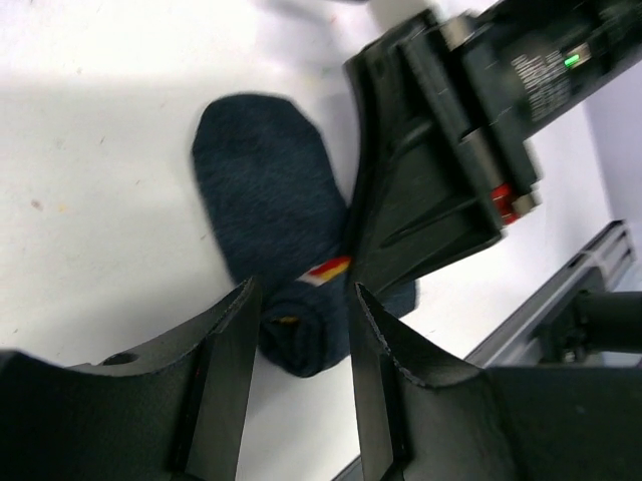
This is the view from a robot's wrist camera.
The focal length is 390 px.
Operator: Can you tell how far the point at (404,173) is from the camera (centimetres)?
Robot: 17.3 cm
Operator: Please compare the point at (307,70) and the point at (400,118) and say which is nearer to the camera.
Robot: The point at (400,118)
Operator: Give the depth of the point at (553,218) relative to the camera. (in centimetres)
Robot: 43.7 cm
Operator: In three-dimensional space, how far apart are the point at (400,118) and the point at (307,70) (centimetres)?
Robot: 9.5 cm
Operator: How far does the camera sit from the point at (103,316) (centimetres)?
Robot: 14.6 cm
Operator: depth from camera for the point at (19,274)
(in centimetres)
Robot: 13.2 cm
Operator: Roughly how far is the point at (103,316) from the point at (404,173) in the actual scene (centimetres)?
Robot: 13.5 cm
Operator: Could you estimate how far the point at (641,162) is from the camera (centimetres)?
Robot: 57.1 cm
